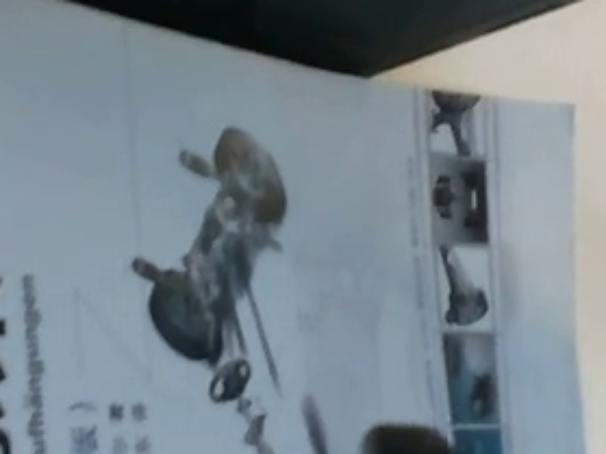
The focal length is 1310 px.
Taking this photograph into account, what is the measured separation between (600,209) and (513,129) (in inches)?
2.49

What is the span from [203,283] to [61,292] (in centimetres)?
4.7

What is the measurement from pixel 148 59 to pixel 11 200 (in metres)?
0.07

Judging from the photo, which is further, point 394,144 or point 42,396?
point 394,144

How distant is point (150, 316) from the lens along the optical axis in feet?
1.09

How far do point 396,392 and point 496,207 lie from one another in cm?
9.3

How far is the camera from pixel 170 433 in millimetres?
328

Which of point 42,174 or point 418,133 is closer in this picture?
point 42,174

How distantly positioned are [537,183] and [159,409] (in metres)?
0.21

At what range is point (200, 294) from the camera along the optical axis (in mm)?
346

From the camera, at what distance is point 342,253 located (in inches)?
15.49

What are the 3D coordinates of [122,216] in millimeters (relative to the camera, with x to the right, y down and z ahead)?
(-46, -3, 333)

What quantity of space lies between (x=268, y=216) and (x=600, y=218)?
19.3cm

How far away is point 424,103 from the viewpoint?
1.455 feet

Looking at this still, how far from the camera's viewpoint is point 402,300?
41.0cm

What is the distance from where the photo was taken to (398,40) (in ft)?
1.30

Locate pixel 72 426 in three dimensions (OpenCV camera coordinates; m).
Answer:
(-0.054, 0.047, 0.307)

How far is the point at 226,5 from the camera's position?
14.00 inches

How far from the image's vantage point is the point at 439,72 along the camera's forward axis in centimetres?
46.2

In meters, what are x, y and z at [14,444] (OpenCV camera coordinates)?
(-0.065, 0.049, 0.294)
